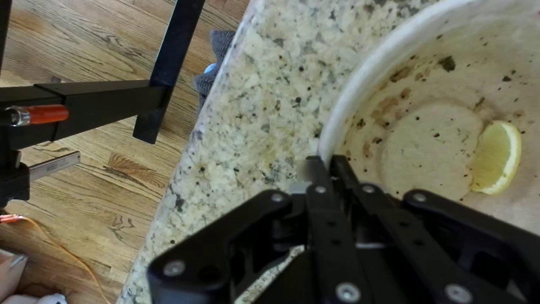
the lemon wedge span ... 2.0 in
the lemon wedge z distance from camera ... 8.1 in
